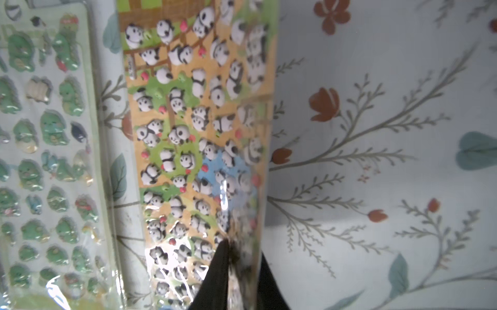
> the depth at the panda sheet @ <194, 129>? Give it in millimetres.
about 94 millimeters
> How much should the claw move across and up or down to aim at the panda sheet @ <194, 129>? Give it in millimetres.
left by 26 millimeters, then up by 56 millimeters
